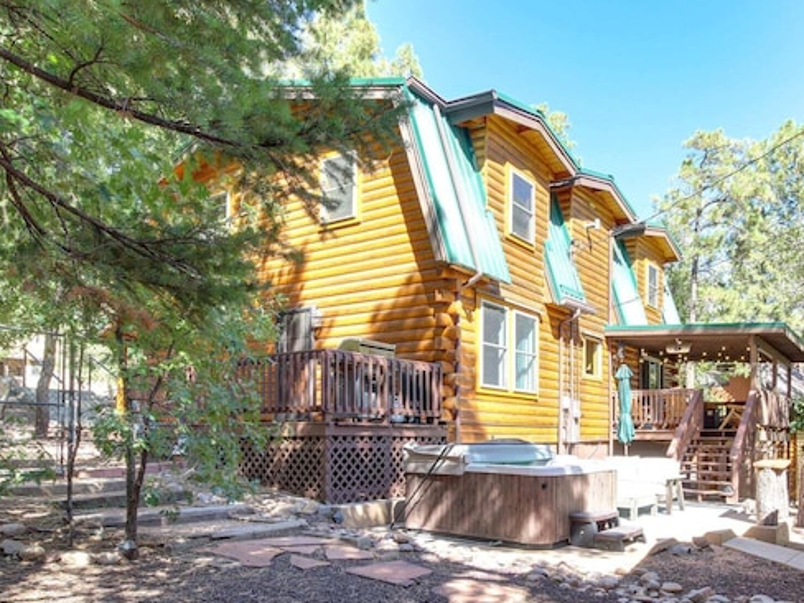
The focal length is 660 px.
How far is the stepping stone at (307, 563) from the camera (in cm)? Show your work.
Edge pixels: (289, 556), (329, 565)
Real span ≈ 33.8 cm
Span in the image = √((329 - 289)² + (565 - 556)²) = 41 px
Distance = focal length · real span / span in the image = 660 · 33.8 / 41 = 544.1 cm
